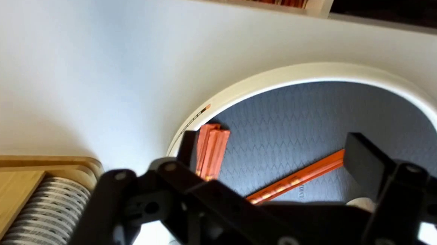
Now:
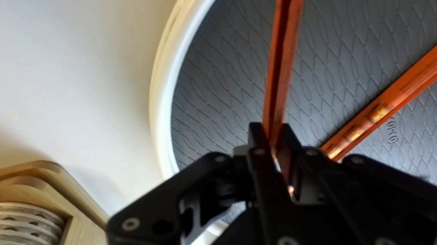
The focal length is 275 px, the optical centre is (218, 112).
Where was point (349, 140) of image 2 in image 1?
[276, 191]
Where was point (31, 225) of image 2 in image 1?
[77, 196]
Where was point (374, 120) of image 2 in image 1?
[291, 184]
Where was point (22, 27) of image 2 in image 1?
[121, 91]
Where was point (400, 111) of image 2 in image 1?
[307, 183]
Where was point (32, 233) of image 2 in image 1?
[77, 201]
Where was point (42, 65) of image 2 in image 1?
[121, 109]
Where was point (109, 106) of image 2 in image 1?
[147, 138]
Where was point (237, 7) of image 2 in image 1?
[233, 114]
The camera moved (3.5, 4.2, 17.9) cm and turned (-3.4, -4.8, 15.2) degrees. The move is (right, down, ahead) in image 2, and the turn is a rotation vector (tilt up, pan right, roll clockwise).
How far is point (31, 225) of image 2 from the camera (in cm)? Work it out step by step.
Match in image 1: (77, 196)
Lens distortion: small
Without the rotation = (77, 196) rotated by (3.4, 4.8, -15.2) degrees = (130, 205)
Shift in x = 130 - 31 = 99 px
Pixels from centre = 130 - 218 = -88 px
Depth = (focal length * move right - pixels from centre * move ahead) / shift = (275 * 3.5 - (-88) * 17.9) / 99 = (962.5 - (-1575.2)) / 99 = 2537.7 / 99 = 25.6 cm
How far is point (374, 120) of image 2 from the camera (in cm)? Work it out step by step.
Match in image 1: (291, 184)
Lens distortion: small
Without the rotation = (291, 184) rotated by (3.4, 4.8, -15.2) degrees = (330, 144)
Shift in x = 330 - 374 = -44 px
Pixels from centre = 330 - 218 = 112 px
Depth = (focal length * move right - pixels from centre * move ahead) / shift = (275 * 3.5 - 112 * 17.9) / (-44) = (962.5 - 2004.8) / (-44) = -1042.3 / (-44) = 23.7 cm
